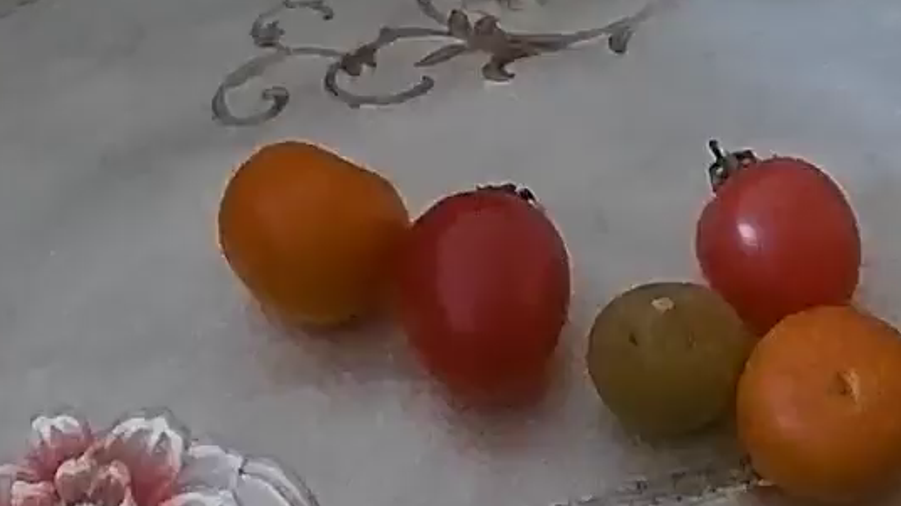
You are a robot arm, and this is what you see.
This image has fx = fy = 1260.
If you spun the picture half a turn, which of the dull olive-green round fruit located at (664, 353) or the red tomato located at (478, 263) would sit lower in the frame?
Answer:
the red tomato
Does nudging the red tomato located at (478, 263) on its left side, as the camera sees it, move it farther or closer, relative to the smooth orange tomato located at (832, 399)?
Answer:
closer
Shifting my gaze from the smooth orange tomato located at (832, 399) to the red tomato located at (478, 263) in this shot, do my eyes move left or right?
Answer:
left
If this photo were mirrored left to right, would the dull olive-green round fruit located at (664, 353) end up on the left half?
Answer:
yes
